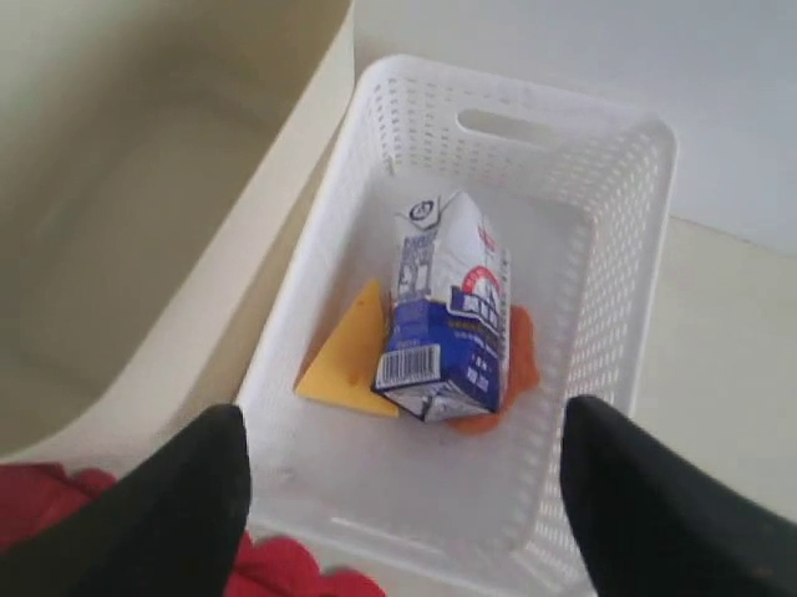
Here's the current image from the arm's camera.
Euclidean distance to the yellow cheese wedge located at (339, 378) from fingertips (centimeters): 18
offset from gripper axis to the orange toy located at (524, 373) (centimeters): right by 6, then down by 8
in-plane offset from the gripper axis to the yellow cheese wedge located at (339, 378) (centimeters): left by 3, then down by 8
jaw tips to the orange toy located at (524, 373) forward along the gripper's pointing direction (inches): 7
